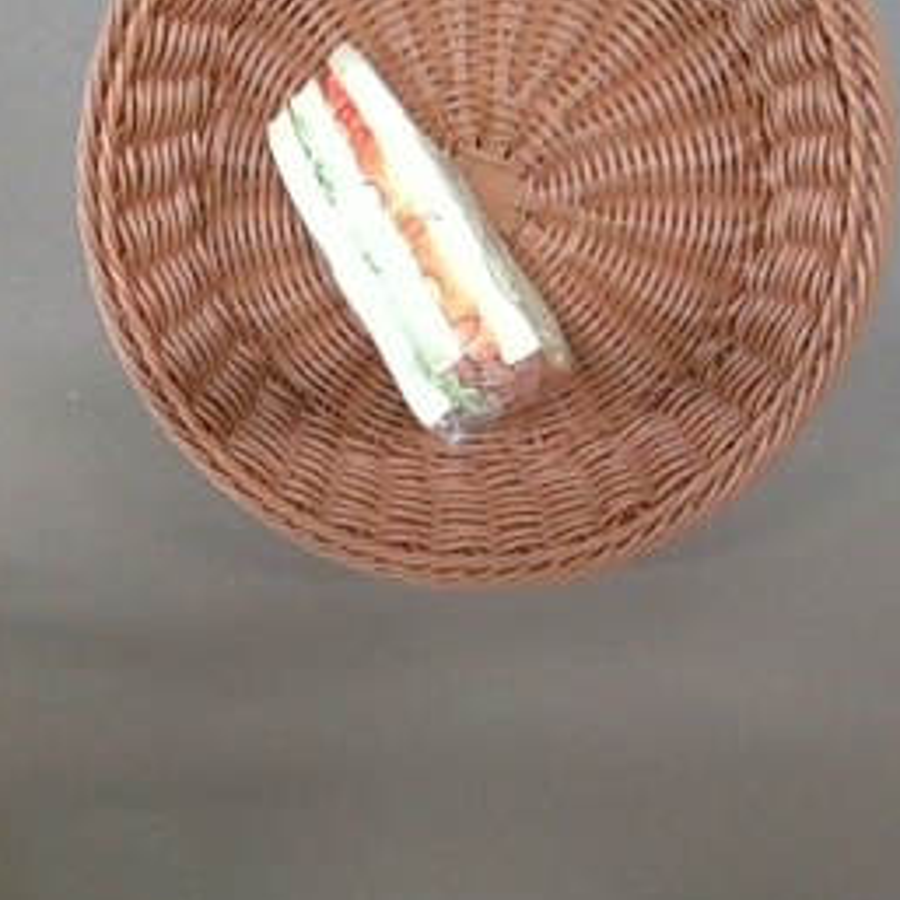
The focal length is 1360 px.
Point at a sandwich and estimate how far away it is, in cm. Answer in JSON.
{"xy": [411, 243], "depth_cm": 45.9}
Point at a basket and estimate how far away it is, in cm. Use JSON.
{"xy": [702, 439], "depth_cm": 54.2}
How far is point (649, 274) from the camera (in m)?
0.54
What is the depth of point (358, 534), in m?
0.55
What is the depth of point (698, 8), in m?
0.50
